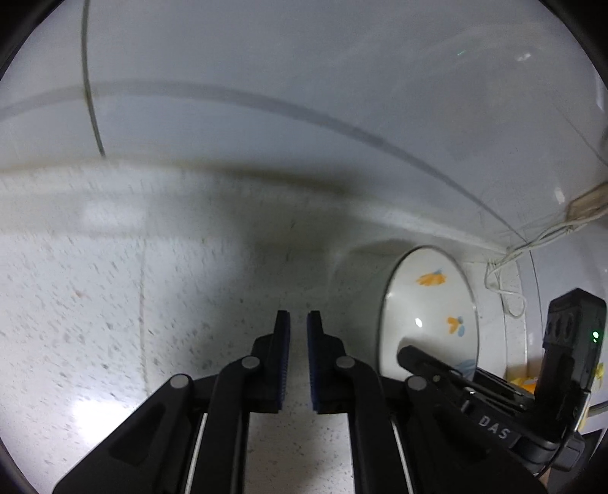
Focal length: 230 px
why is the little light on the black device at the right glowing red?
It's green, not red.

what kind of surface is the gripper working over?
It's a pale, speckled countertop up against a light wall.

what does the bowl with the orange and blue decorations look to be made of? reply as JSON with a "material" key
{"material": "ceramic"}

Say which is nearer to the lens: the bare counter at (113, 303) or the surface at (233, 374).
surface at (233, 374)

